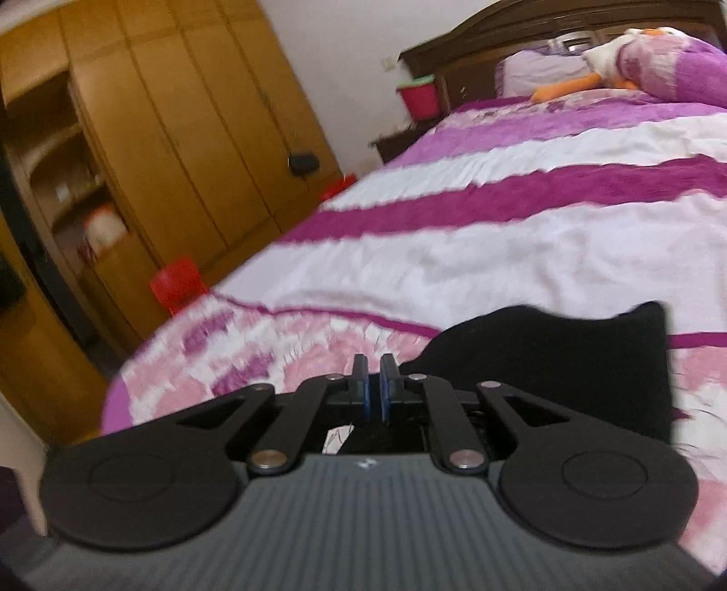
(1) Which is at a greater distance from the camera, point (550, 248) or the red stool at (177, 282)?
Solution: the red stool at (177, 282)
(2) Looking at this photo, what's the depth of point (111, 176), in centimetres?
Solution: 137.1 centimetres
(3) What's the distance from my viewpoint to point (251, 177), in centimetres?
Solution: 206.0 centimetres
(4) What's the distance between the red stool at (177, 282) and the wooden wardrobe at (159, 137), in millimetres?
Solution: 873 millimetres
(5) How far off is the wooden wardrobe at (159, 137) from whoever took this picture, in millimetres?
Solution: 1560 millimetres
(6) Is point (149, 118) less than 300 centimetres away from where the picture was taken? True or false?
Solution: true
